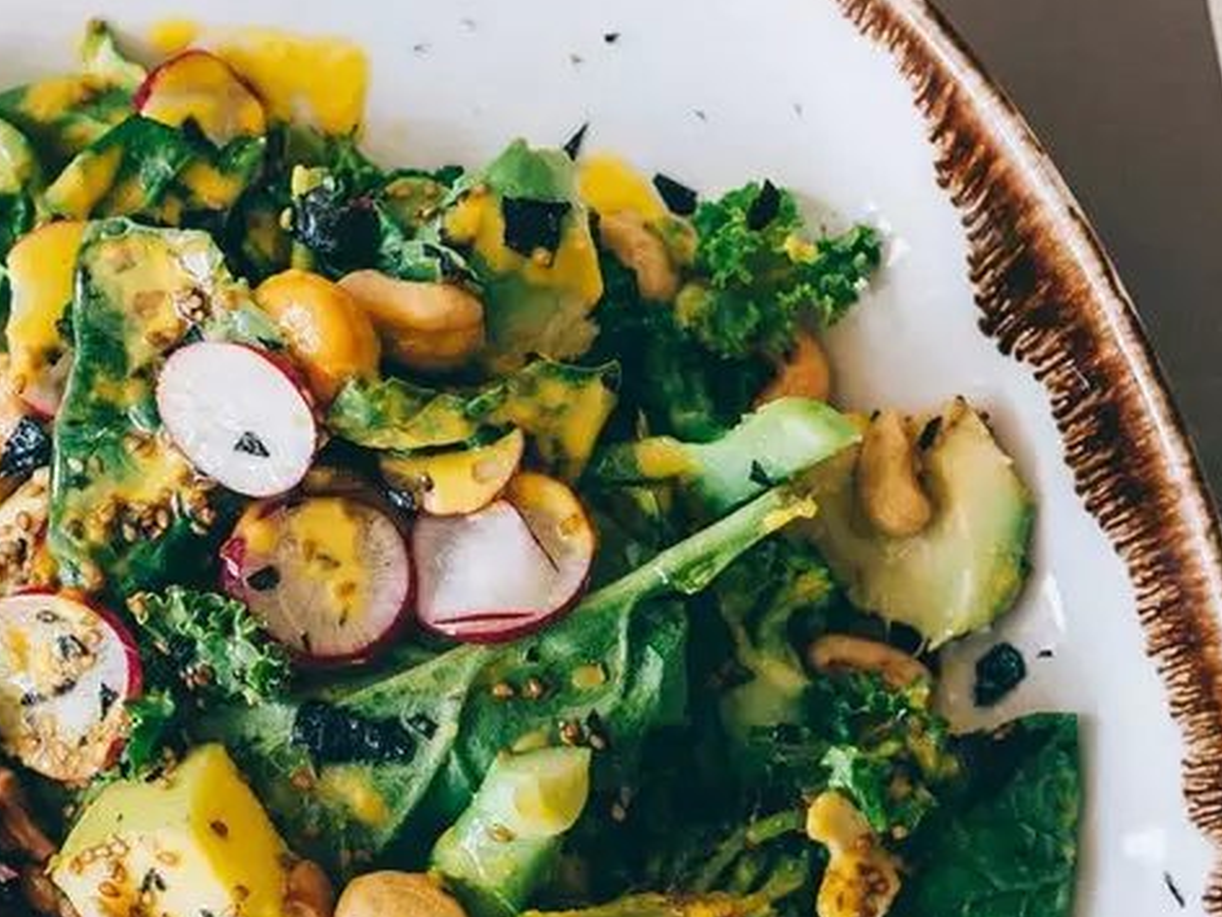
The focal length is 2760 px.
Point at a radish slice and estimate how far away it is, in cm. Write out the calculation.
Pixel: (55, 682)
Opposite edges: (14, 594), (97, 770)
Size in pixels = √((97 − 14)² + (770 − 594)²) = 195 px
Physical size ≈ 2.6 cm
Depth = focal length × physical size / size in pixels = 2760 × 2.6 / 195 = 36.8 cm
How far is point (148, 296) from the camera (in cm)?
37.2
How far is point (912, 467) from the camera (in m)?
0.386
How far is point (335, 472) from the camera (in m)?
0.365
